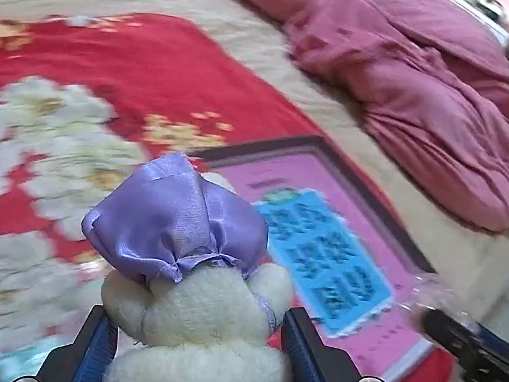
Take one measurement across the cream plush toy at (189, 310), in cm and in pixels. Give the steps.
Real size ≈ 5.6 cm
Opposite edges: (107, 313), (288, 308)
Size in pixels = √((288 - 107)² + (313 - 308)²) = 181 px
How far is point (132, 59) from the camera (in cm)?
56.0
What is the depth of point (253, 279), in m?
0.115
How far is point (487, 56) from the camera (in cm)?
60.6
